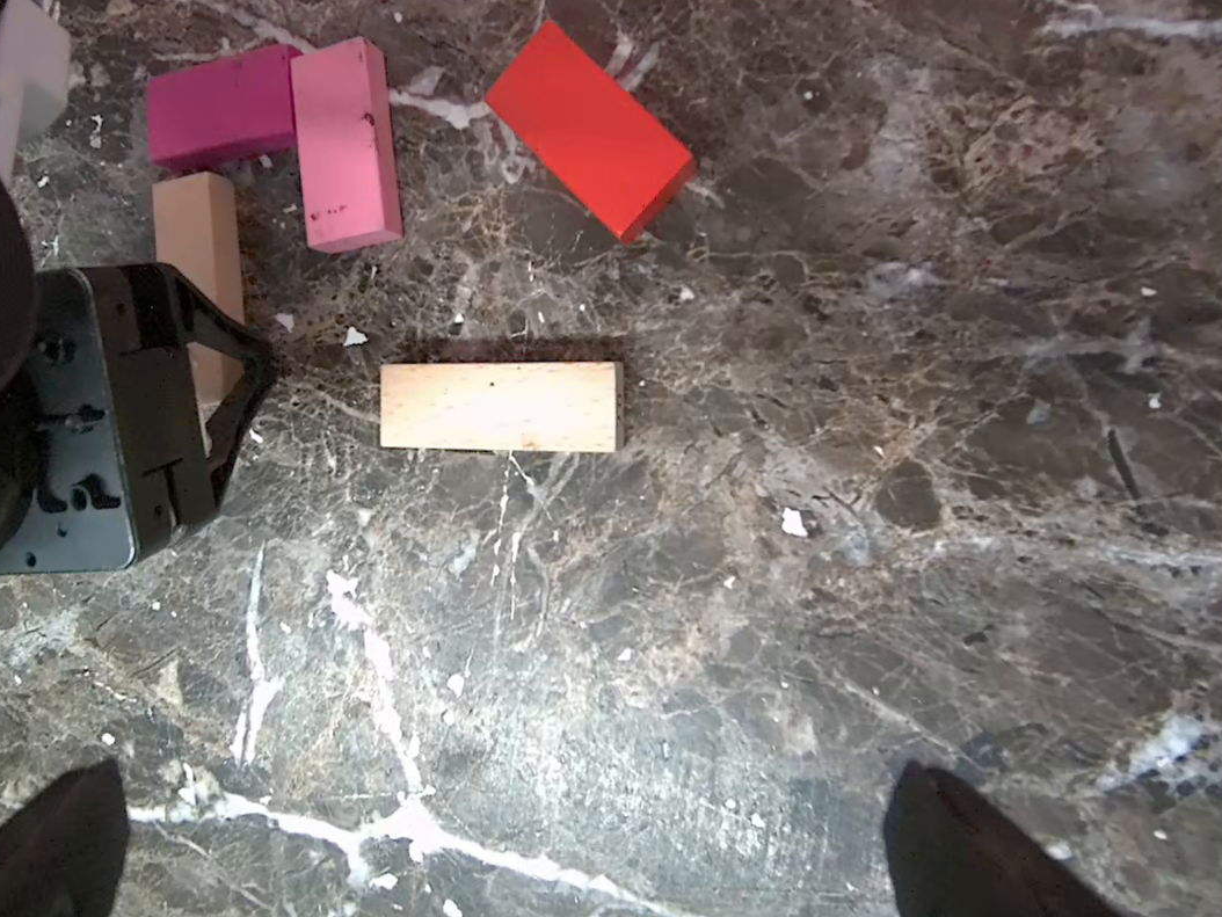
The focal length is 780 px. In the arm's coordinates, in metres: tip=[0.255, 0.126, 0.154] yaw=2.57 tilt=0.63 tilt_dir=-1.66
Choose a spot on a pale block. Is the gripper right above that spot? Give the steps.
Pale block: at (500, 405)
Spot straight below the gripper: (660, 586)
Error right in the picture ≈ -0.045 m
Error up in the picture ≈ 0.050 m
Picture right, in the arm's axes = (cos(yaw), sin(yaw)) = (cos(2.57), sin(2.57)) = (-0.841, 0.541)
Picture up, in the arm's axes = (-sin(yaw), cos(yaw)) = (-0.541, -0.841)
Move = error right × picture right + error up × picture up = -0.045 × (-0.841, 0.541) + 0.050 × (-0.541, -0.841) = (0.011, -0.066) m
New position = tip + move = (0.255, 0.126) + (0.011, -0.066) = (0.266, 0.060) m
Distance to move = √(0.011² + (-0.066)²) = 0.067 m
Lined up (within 0.02 m)? 0.067 ≥ 0.02, so no
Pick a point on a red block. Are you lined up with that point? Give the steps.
Red block: at (589, 128)
Spot straight below the gripper: (660, 586)
Error right in the picture ≈ -0.016 m
Error up in the picture ≈ 0.125 m
Picture right, in the arm's axes = (cos(yaw), sin(yaw)) = (cos(2.57), sin(2.57)) = (-0.841, 0.541)
Picture up, in the arm's axes = (-sin(yaw), cos(yaw)) = (-0.541, -0.841)
Move = error right × picture right + error up × picture up = -0.016 × (-0.841, 0.541) + 0.125 × (-0.541, -0.841) = (-0.054, -0.114) m
New position = tip + move = (0.255, 0.126) + (-0.054, -0.114) = (0.201, 0.012) m
Distance to move = √((-0.054)² + (-0.114)²) = 0.126 m
Lined up (within 0.02 m)? 0.126 ≥ 0.02, so no
